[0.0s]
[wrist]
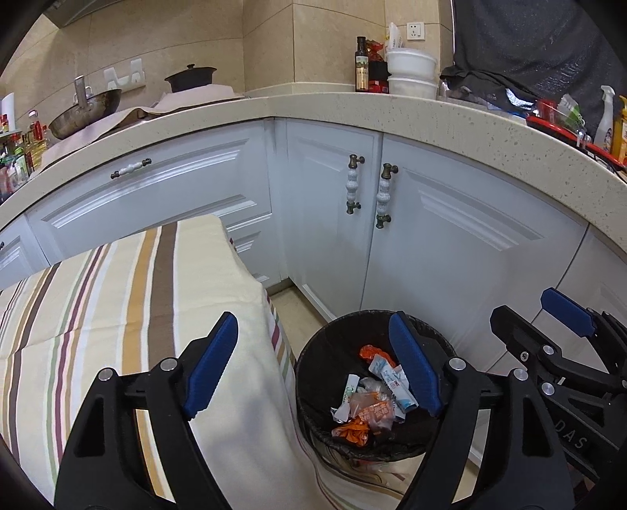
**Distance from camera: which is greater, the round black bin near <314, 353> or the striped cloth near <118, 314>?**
the round black bin

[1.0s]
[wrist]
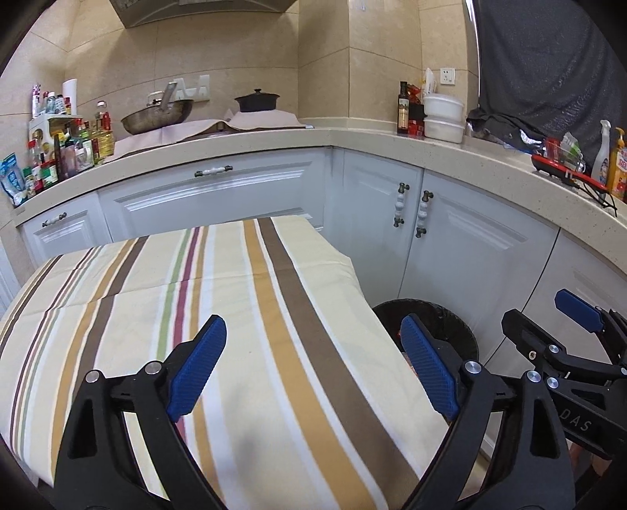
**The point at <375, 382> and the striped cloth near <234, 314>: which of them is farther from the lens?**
the striped cloth near <234, 314>

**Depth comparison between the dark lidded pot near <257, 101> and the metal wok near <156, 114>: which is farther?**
the dark lidded pot

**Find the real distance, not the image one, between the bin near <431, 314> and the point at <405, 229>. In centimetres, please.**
approximately 23.0cm

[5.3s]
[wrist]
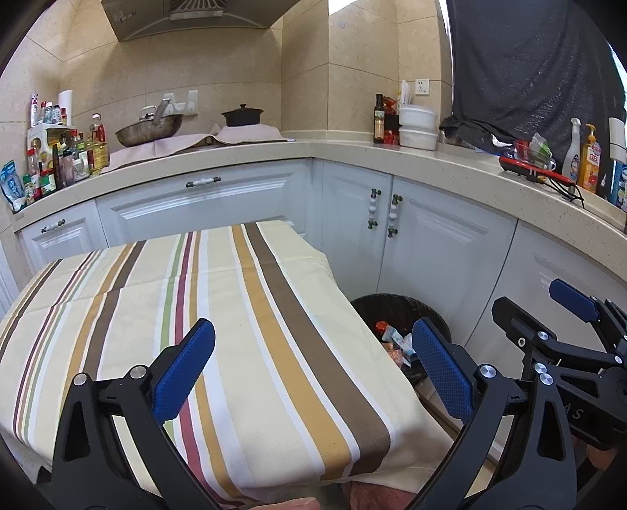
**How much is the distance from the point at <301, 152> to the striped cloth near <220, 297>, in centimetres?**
approximately 67.8cm

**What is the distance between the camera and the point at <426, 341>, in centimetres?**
approximately 9.6cm

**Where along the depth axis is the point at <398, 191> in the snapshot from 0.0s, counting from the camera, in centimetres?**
approximately 37.9cm

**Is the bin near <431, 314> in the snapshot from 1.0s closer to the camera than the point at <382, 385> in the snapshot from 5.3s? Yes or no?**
no

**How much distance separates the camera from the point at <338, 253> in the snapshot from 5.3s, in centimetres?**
approximately 90.9cm

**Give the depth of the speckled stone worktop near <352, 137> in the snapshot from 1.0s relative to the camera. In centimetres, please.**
approximately 66.7cm

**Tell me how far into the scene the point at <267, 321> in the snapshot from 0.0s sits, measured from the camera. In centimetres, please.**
approximately 22.9cm

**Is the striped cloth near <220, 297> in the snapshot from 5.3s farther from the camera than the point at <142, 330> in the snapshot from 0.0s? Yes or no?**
yes

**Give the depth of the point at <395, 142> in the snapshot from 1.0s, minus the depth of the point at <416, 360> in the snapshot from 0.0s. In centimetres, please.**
44.2cm

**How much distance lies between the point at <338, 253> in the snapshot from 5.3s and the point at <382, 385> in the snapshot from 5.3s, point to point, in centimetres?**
approximately 71.8cm

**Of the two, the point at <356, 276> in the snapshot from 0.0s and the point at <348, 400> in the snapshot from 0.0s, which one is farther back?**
the point at <356, 276> in the snapshot from 0.0s

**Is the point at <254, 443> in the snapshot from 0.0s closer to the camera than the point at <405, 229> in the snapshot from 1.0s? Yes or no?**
yes

